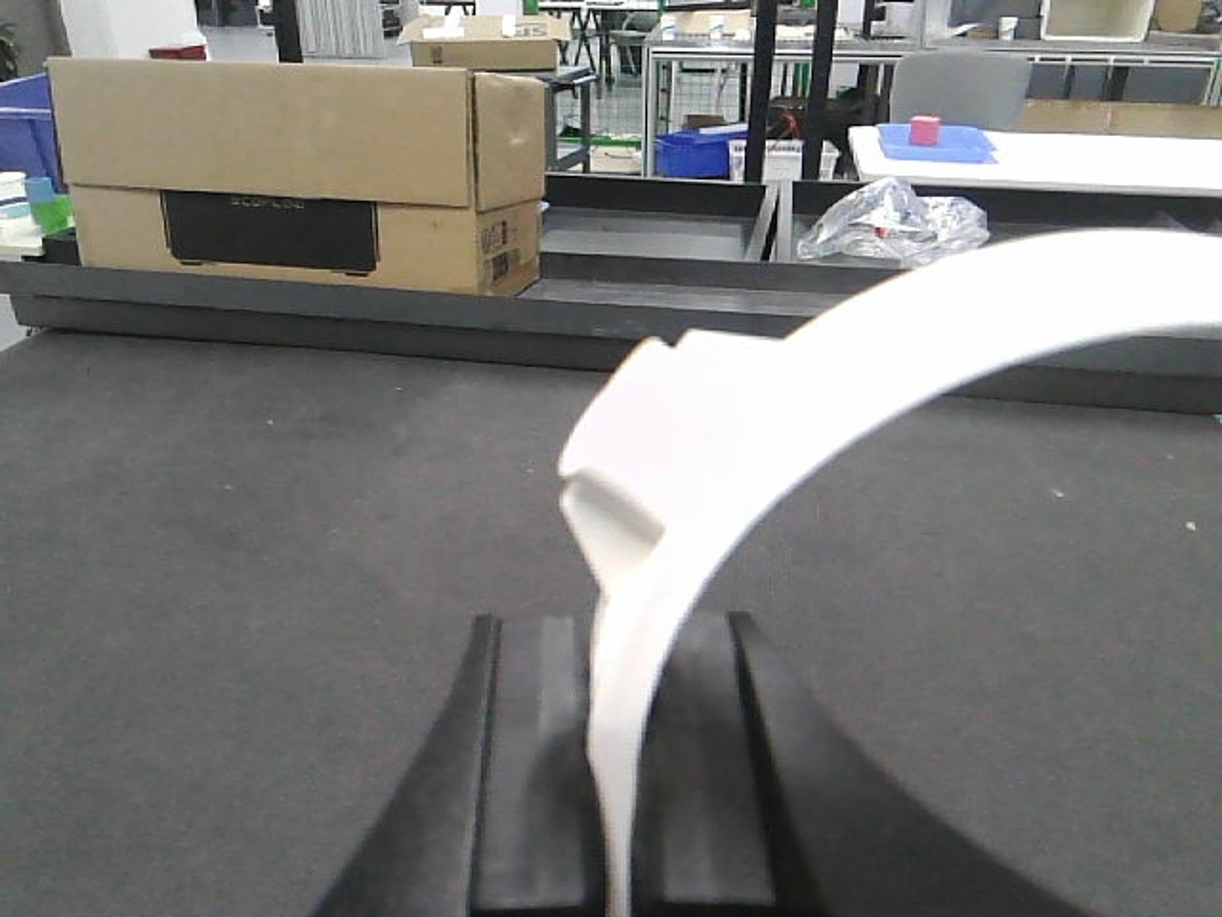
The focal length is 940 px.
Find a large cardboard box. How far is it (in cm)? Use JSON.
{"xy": [319, 172], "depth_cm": 95.4}
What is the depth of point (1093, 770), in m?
0.516
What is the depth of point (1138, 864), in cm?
46.4
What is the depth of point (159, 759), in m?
0.515
